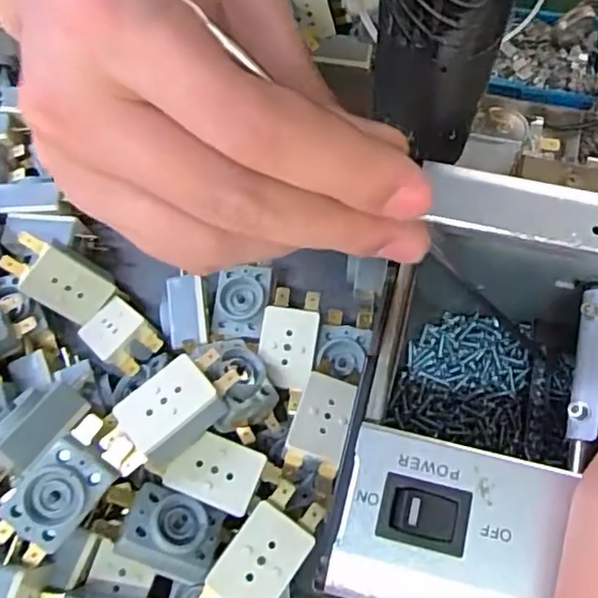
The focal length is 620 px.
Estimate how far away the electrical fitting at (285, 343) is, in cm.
30.0
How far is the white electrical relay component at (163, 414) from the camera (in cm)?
26.0
